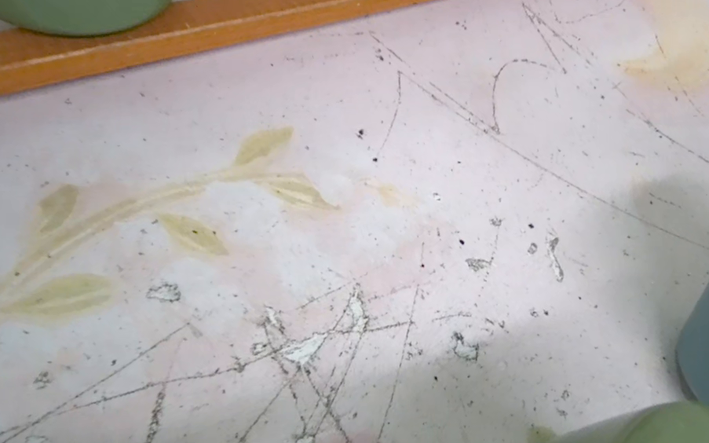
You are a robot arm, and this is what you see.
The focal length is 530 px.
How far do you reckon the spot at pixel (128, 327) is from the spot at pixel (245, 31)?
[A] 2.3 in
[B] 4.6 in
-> B
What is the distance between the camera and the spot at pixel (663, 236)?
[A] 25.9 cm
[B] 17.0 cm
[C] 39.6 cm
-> A
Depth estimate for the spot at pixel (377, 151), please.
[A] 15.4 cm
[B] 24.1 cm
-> B
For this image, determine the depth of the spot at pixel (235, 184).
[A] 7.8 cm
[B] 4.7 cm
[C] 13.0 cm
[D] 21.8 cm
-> D
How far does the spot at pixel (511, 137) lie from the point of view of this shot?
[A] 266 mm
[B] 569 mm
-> A
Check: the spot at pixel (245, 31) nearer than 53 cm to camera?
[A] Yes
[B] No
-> A
